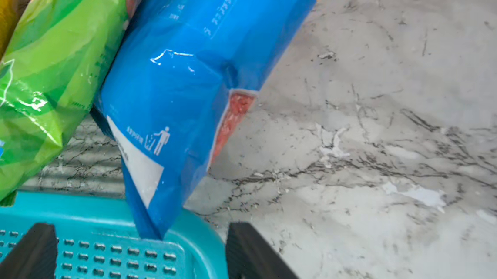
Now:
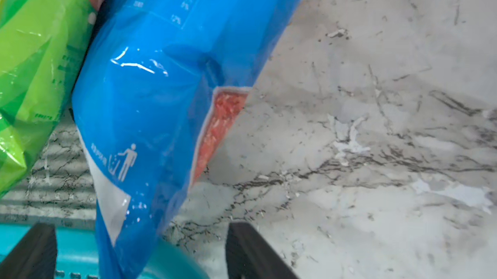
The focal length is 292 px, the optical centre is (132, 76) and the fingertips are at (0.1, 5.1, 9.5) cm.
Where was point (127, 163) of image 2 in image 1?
[161, 142]
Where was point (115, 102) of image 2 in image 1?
[152, 93]
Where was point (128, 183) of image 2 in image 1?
[162, 156]
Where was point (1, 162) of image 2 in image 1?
[41, 141]
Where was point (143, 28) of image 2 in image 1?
[179, 36]
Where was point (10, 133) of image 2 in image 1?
[52, 116]
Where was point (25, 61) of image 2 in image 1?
[71, 56]
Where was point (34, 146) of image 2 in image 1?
[68, 129]
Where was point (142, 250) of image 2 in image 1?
[171, 210]
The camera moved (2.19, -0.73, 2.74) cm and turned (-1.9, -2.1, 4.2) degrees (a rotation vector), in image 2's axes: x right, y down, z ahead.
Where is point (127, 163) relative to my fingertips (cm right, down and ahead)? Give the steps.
Same point in image 1: (161, 142)
Lens distortion: small
Corrected for the turn = (161, 142) rotated by (1.9, 2.1, -4.2) degrees = (176, 130)
Disparity in x = 176 - 127 = 49 px
Pixels from centre = 176 - 132 = 44 px
Depth = (focal length * move right - pixels from centre * move ahead) / disparity = (292 * 2.19 - 44 * 2.74) / 49 = (639.48 - 120.56) / 49 = 518.92 / 49 = 10.6 cm
Right of the camera: about -0.2 cm
Down from the camera: about 3.0 cm
Offset = (right, down, depth) - fingertips = (-0.2, 3.0, 10.6) - (0.1, 5.1, 9.5) = (-0.3, -2.1, 1.1) cm
Between the fingers? no
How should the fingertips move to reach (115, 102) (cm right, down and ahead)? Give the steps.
Same point in image 1: (152, 93)
Lens distortion: small
Corrected for the turn = (152, 93) rotated by (1.9, 2.1, -4.2) degrees = (164, 81)
Disparity in x = 164 - 115 = 49 px
Pixels from centre = 164 - 132 = 32 px
Depth = (focal length * move right - pixels from centre * move ahead) / disparity = (292 * 2.19 - 32 * 2.74) / 49 = (639.48 - 87.68) / 49 = 551.8 / 49 = 11.3 cm
Right of the camera = (x - centre x) * depth / focal length = (115 - 132) * 11.3 / 292 = -0.7 cm
Down from the camera = (y - centre y) * depth / focal length = (102 - 76) * 11.3 / 292 = 1.0 cm
Offset = (right, down, depth) - fingertips = (-0.7, 1.0, 11.3) - (0.1, 5.1, 9.5) = (-0.8, -4.1, 1.8) cm
Between the fingers? no
